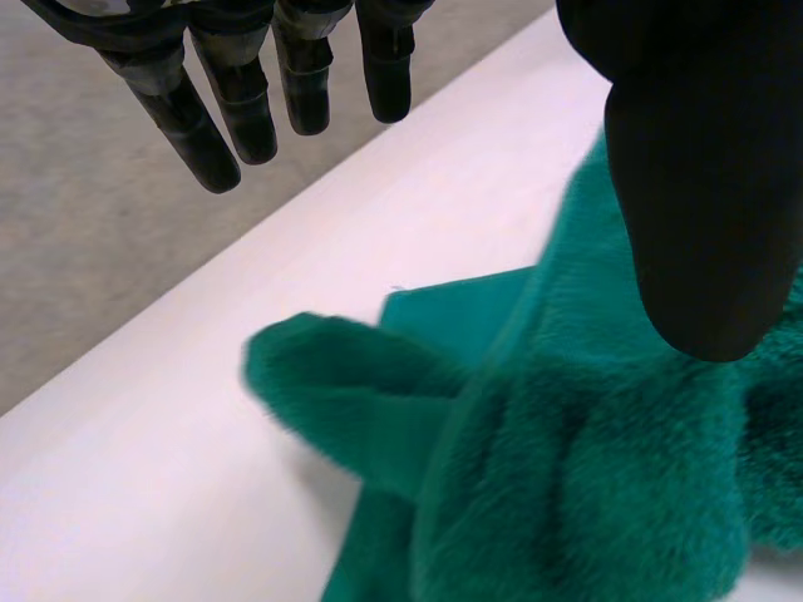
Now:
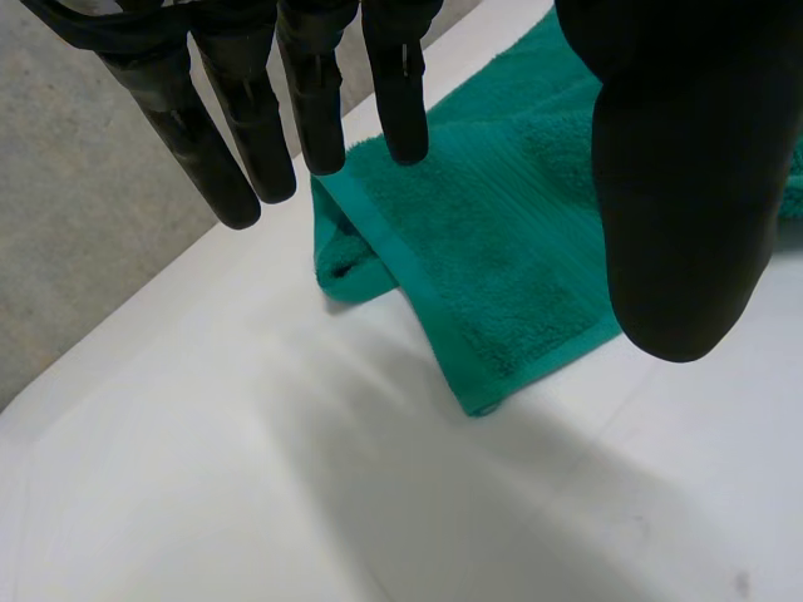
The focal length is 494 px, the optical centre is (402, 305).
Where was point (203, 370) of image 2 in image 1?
[115, 474]
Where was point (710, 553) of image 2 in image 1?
out of view
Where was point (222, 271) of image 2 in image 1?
[157, 355]
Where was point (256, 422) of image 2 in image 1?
[152, 549]
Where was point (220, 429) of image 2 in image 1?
[116, 552]
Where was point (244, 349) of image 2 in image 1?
[158, 455]
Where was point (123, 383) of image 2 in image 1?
[36, 476]
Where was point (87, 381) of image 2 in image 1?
[1, 468]
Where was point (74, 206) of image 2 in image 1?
[11, 278]
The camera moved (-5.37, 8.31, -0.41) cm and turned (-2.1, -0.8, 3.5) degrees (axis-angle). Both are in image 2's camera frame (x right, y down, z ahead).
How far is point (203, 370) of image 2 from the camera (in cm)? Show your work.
Same point in image 1: (115, 474)
Lens distortion: small
Corrected for the turn = (115, 474) rotated by (2.1, 0.8, -3.5) degrees = (138, 469)
Parallax in y = 469 - 370 = 99 px
Pixels from centre = 469 - 305 = 164 px
Depth = (focal length * move down - pixels from centre * move ahead) / parallax = (494 * 8.31 - 164 * (-0.41)) / 99 = (4105.14 - (-67.24)) / 99 = 4172.38 / 99 = 42.1 cm
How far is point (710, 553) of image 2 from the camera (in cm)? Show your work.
Same point in image 1: out of view, so can't triangulate
Estimated depth: about 18.3 cm
